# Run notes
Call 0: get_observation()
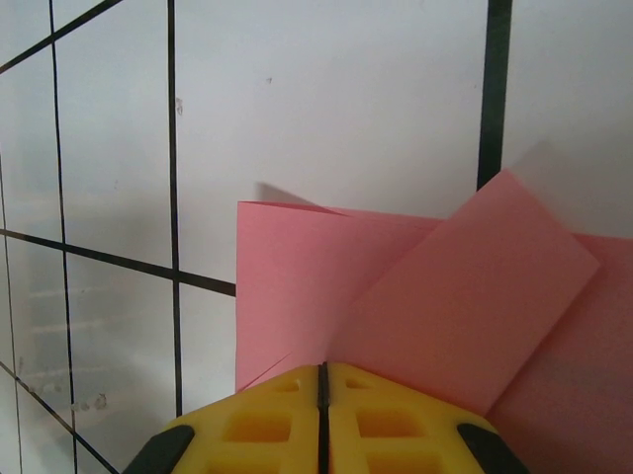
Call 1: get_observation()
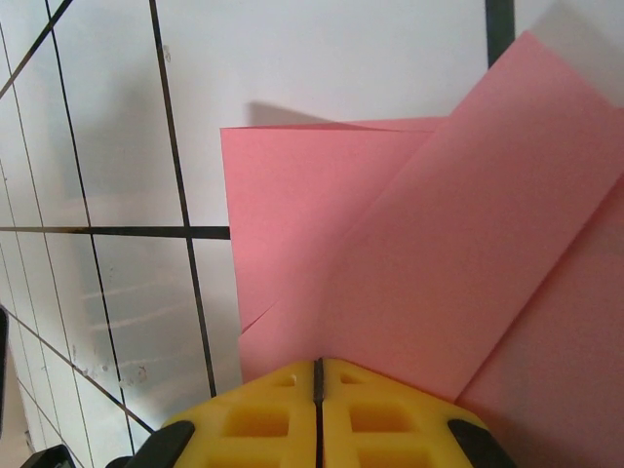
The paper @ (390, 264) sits 74 millimeters from the camera.
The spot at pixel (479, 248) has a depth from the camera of 62 millimeters.
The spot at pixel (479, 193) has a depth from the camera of 60 millimeters.
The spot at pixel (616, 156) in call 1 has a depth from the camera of 48 millimeters.
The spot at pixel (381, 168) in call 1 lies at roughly 71 millimeters from the camera.
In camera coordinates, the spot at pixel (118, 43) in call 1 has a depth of 139 millimeters.
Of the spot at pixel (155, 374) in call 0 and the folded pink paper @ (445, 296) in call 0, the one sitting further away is the spot at pixel (155, 374) in call 0.
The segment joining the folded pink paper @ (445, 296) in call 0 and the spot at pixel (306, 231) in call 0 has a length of 34 millimeters.
